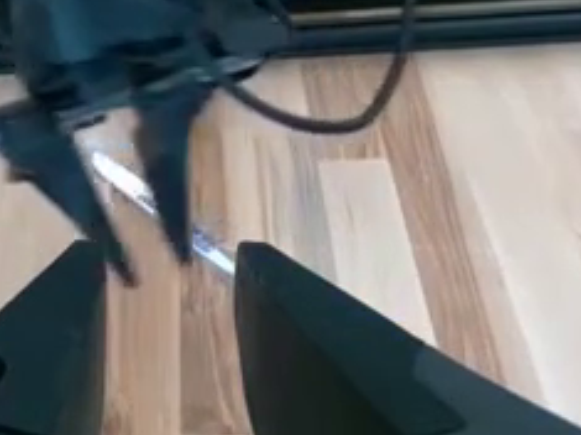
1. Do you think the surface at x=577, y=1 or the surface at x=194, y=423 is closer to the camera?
the surface at x=194, y=423
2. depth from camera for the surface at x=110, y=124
0.542 m
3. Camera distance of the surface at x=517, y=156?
0.540 m
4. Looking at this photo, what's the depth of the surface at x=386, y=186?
0.520 m
